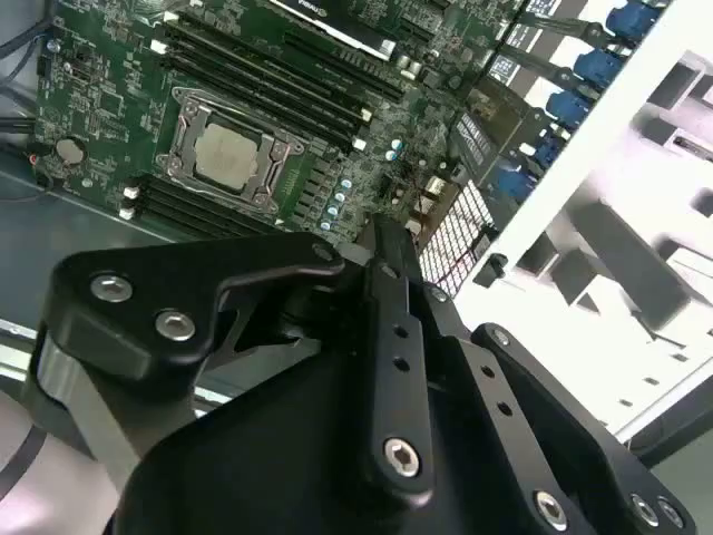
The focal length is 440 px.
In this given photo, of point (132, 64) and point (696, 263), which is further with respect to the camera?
point (696, 263)

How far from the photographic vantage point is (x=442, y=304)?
12.4 cm

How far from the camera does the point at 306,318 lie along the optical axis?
0.108 m

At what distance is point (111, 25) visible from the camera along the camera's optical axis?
29.7 centimetres

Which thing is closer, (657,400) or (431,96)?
(431,96)

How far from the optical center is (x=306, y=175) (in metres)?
0.350

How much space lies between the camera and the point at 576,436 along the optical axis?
0.093 meters

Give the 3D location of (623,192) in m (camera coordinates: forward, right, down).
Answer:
(0.360, 0.221, -0.060)

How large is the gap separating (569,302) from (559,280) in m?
0.027

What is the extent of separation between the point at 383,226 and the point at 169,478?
0.114 metres

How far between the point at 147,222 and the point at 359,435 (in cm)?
36.1

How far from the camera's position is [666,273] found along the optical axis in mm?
275

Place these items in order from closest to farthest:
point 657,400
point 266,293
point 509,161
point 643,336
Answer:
point 266,293 → point 509,161 → point 643,336 → point 657,400

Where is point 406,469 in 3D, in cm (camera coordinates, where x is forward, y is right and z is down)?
(6.3, 0.7, 2.9)

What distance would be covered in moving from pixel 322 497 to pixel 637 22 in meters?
0.221

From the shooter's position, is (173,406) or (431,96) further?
(431,96)

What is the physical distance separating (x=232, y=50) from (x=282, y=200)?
0.115 metres

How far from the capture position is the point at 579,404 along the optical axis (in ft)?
0.331

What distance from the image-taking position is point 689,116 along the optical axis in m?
0.325

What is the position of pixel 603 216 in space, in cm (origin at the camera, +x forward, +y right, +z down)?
(35.7, 20.3, -3.9)

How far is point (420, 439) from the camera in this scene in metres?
0.068

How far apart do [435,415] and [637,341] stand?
464 mm

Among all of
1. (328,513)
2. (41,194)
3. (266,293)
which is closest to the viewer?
(328,513)
